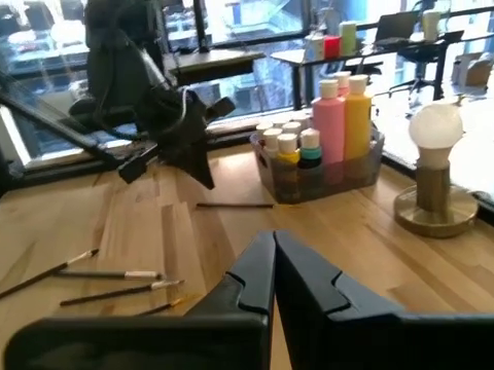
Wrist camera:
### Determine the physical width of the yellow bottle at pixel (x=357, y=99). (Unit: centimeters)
3.9 centimetres

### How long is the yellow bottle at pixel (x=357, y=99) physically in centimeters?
12.6 centimetres

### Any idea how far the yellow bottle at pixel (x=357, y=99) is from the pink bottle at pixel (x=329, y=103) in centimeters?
4.4 centimetres

